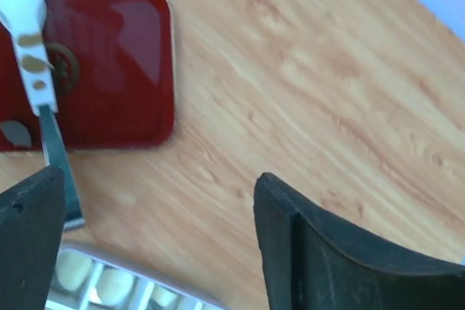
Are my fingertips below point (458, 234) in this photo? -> no
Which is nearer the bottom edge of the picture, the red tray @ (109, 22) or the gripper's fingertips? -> the gripper's fingertips
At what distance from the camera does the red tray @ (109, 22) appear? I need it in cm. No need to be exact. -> 45 cm
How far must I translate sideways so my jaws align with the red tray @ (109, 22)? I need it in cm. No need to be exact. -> 6 cm to the left
